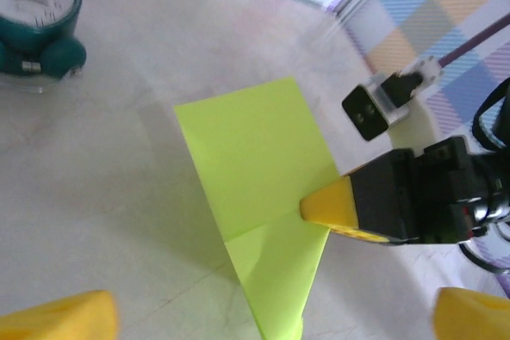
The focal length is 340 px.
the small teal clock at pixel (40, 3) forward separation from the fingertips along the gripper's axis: 20.5cm.
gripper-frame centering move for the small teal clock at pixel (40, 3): 16.6cm to the left, then 8.1cm up.
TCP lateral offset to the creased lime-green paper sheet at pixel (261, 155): 0.7cm to the left.
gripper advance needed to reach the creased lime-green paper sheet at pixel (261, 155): 15.2cm.
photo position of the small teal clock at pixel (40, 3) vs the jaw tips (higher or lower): Higher.
